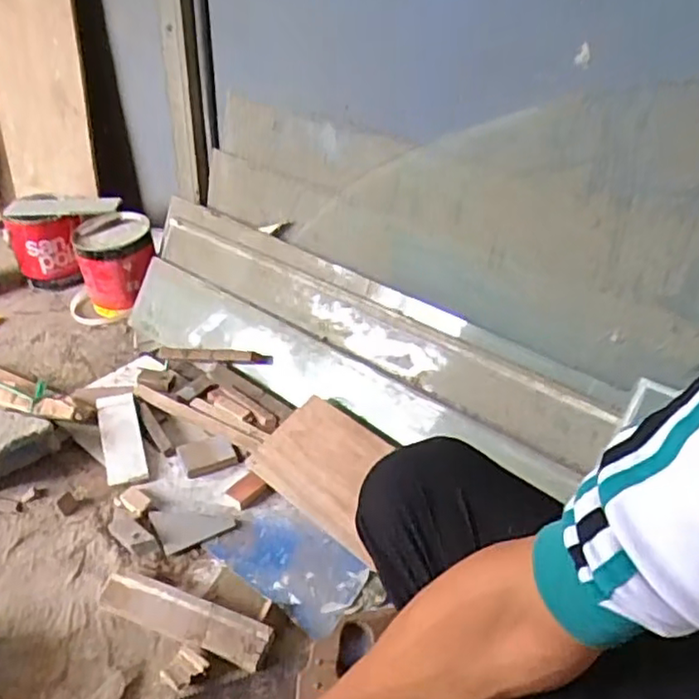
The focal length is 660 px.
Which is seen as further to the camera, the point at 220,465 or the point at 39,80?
the point at 39,80

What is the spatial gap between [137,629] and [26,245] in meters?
0.842

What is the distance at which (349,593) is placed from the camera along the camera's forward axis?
2.615 ft

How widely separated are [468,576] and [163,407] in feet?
2.444

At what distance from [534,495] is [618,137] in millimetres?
455

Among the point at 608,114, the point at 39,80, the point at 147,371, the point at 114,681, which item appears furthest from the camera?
the point at 39,80

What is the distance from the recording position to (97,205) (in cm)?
128.6

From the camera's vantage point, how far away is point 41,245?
126.3cm

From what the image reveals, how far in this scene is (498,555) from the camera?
38.6 centimetres

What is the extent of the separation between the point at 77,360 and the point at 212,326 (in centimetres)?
27.1

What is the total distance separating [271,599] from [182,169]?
75.2 cm

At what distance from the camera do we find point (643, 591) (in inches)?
11.78

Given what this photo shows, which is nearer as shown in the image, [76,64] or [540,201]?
[540,201]

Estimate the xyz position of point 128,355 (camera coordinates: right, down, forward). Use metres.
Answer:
(-0.406, 0.010, 1.179)

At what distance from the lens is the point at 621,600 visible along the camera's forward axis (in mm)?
303

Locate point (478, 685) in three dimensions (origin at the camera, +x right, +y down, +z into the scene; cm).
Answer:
(7.7, 20.0, 38.2)

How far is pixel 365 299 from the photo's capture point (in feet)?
3.274

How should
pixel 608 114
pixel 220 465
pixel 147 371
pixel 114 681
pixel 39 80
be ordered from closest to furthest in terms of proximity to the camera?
pixel 114 681, pixel 608 114, pixel 220 465, pixel 147 371, pixel 39 80

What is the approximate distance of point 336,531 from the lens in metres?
0.848

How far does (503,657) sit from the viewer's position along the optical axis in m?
0.371

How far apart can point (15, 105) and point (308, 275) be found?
791 millimetres

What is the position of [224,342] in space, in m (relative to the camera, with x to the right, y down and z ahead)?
(-0.211, -0.011, 1.094)

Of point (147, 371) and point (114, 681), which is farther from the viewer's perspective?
point (147, 371)
